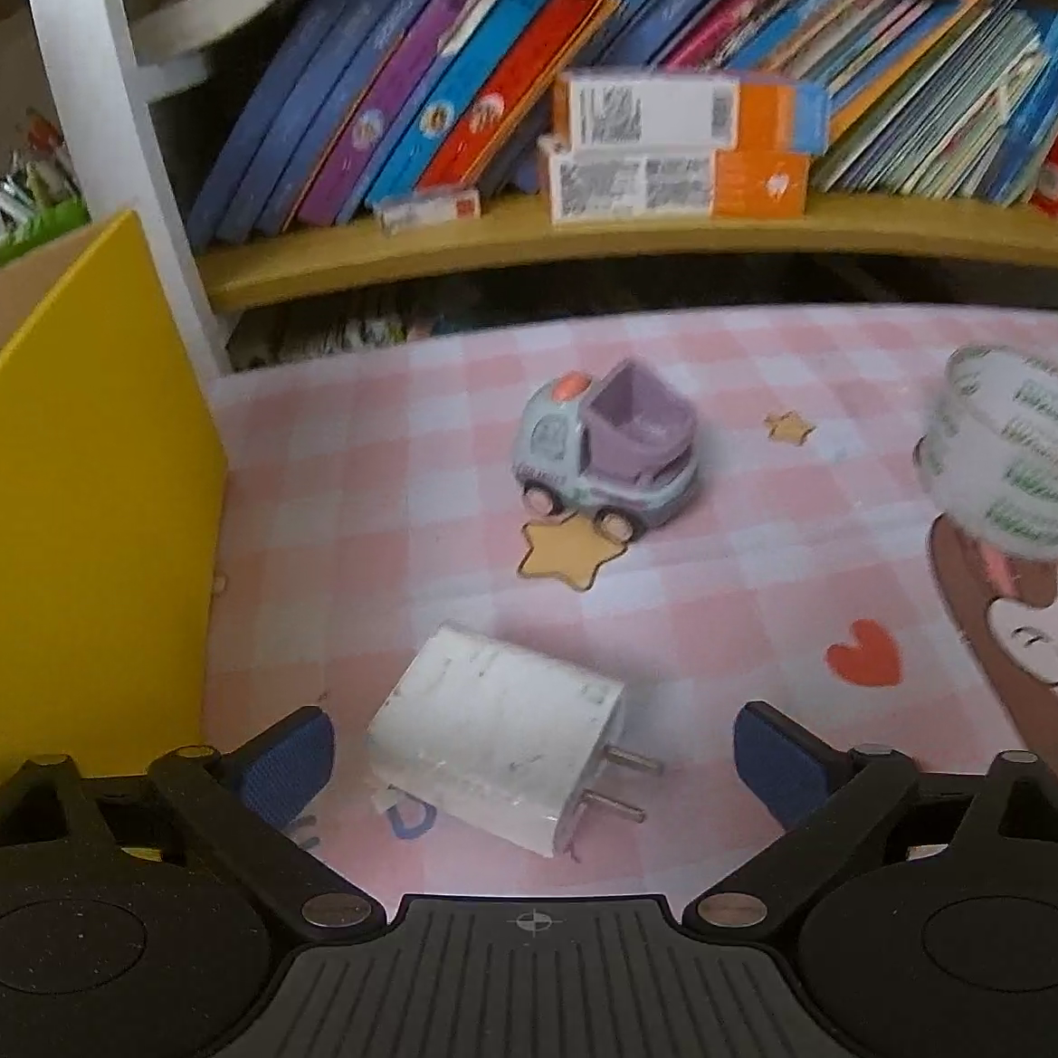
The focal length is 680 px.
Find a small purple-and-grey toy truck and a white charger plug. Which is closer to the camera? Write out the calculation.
Small purple-and-grey toy truck: pixel (605, 459), depth ≈ 20.7 cm
White charger plug: pixel (496, 739), depth ≈ 14.7 cm
Comparison: 14.7 < 20.7
Closer: white charger plug
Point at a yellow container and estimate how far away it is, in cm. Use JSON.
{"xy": [21, 504], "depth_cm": 10.9}
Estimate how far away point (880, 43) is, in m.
0.297
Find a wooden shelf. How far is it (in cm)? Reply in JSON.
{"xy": [627, 237], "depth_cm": 32.5}
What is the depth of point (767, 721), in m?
0.123
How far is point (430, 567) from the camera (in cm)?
22.1
